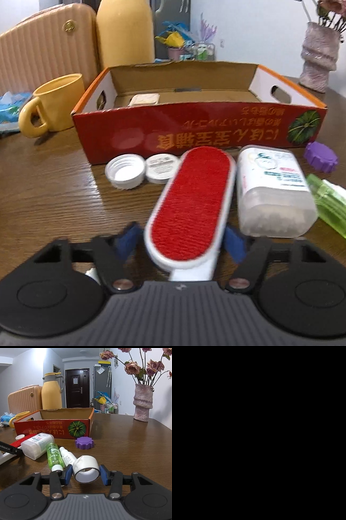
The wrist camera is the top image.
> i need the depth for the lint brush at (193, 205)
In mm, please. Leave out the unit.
149
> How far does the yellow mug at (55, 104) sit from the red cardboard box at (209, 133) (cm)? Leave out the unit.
24.6
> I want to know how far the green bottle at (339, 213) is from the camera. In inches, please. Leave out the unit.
5.4
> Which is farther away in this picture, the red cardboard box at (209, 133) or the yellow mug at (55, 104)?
yellow mug
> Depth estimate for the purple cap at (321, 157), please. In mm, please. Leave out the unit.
211
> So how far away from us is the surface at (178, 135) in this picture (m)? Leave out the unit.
0.215
